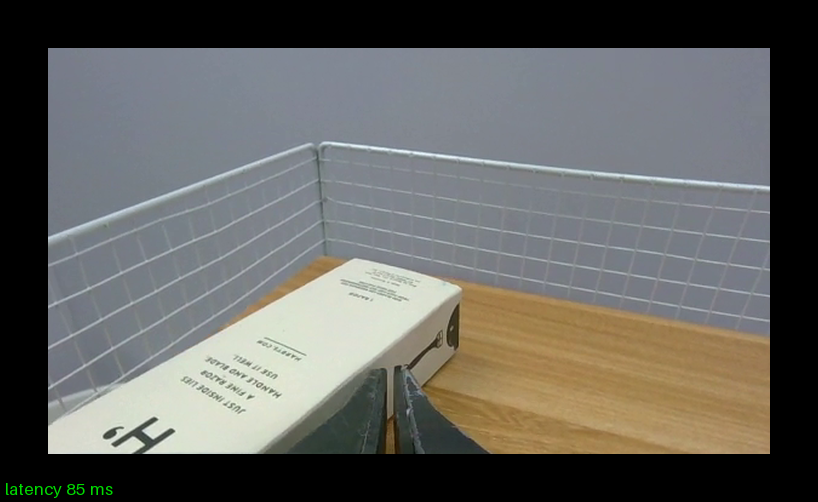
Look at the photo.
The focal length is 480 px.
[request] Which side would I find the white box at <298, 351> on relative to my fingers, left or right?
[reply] left
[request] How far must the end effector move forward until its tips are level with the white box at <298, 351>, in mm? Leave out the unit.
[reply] 5
